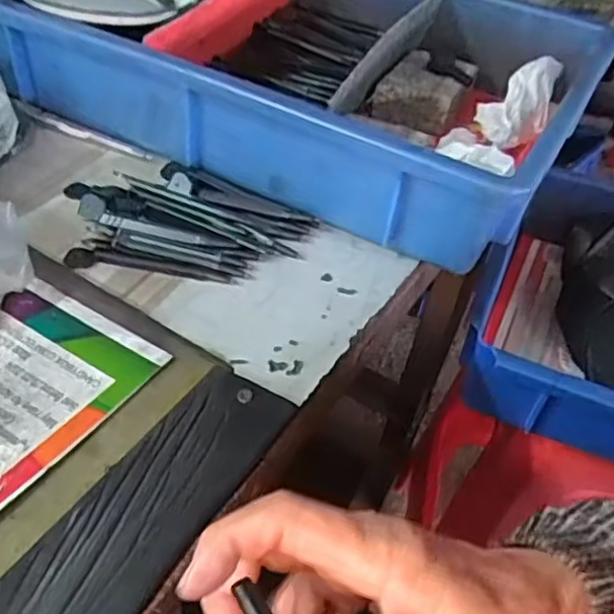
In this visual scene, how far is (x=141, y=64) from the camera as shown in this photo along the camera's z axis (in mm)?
457

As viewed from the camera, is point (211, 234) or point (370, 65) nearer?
point (211, 234)

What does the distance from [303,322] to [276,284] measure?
0.04 m

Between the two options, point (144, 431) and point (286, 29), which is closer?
point (144, 431)

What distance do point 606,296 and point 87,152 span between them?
430mm

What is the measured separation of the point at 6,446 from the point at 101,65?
0.29 meters

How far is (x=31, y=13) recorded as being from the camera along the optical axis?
478mm

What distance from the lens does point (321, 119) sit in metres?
0.41

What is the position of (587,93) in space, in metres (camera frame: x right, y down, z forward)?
(0.178, -0.135, 0.461)

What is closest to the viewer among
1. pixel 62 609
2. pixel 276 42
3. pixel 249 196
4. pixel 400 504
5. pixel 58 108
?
pixel 62 609

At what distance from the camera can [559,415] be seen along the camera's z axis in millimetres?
485

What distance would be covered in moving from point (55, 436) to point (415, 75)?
1.397 ft

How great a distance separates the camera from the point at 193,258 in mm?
416

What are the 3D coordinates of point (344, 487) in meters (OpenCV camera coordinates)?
(0.058, 0.279, 1.034)

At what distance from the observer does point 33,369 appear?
0.34 meters

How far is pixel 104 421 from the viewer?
1.045 ft

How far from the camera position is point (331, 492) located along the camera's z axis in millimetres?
1030

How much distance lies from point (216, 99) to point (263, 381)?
0.19m

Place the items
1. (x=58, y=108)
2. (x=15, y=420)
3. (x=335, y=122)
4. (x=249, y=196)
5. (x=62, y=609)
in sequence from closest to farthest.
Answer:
(x=62, y=609), (x=15, y=420), (x=335, y=122), (x=249, y=196), (x=58, y=108)

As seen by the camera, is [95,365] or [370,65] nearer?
[95,365]

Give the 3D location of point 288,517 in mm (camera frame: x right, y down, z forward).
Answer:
(-6, 68, 215)

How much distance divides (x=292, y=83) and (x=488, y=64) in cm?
18.0

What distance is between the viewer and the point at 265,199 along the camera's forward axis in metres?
0.47
